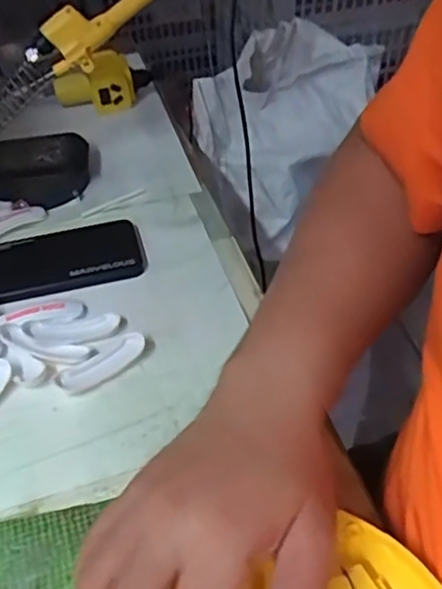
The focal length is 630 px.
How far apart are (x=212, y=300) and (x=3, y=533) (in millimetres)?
240

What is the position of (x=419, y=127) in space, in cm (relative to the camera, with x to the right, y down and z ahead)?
(10.8, -9.1, 35.9)

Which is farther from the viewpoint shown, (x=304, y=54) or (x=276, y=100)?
(x=304, y=54)

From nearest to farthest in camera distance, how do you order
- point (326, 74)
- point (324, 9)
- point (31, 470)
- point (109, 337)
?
point (31, 470) → point (109, 337) → point (326, 74) → point (324, 9)

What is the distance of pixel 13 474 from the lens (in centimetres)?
38.7

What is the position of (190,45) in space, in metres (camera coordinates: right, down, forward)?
(-0.115, -0.900, 2.372)

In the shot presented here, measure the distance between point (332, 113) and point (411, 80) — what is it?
0.469m

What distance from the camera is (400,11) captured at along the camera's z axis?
1831 mm

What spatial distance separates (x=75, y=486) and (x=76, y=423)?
4.9 cm

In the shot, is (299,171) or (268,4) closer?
(299,171)

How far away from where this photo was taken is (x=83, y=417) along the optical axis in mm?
418

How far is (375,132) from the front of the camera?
40.1 centimetres

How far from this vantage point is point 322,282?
0.369m

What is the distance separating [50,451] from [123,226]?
23.5 centimetres

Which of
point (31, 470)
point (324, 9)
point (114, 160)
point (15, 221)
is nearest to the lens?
point (31, 470)

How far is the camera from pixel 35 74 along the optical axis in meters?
0.580

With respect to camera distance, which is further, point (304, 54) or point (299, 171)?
point (304, 54)

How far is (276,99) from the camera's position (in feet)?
2.672

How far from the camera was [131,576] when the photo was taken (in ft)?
0.795

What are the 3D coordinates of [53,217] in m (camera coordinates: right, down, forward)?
(-0.159, -0.072, 0.600)

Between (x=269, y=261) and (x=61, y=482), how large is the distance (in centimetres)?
49.4

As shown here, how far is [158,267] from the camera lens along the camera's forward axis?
0.536 m

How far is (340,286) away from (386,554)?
146 millimetres
